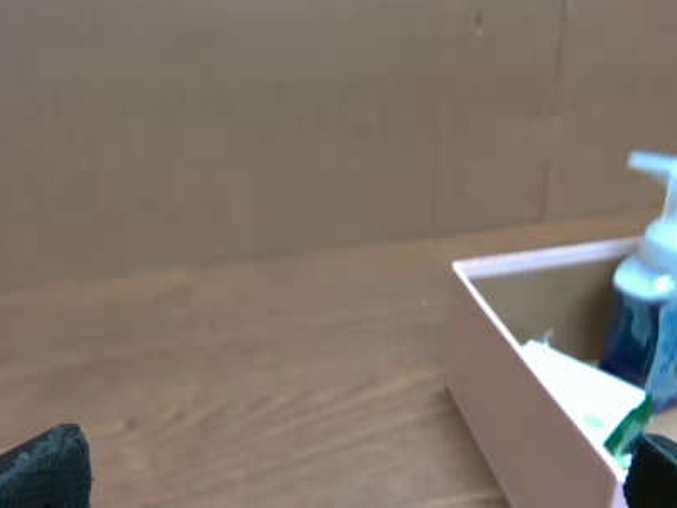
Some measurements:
I'd like to know which is nearer the camera: the surface at (127, 245) or the surface at (368, 316). Closer: the surface at (368, 316)
